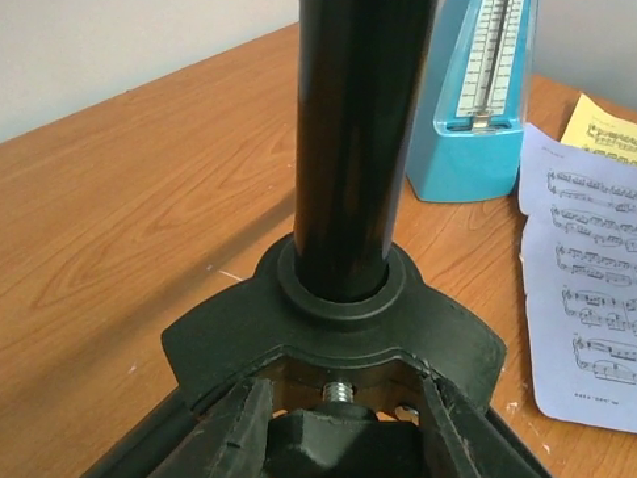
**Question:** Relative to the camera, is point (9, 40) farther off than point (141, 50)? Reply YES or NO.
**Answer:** NO

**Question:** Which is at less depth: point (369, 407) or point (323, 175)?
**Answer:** Point (323, 175)

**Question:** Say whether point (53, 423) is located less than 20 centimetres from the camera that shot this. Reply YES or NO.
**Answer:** NO

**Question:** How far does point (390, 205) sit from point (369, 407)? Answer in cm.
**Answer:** 4.2 centimetres

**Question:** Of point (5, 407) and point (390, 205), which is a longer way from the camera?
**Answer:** Point (5, 407)

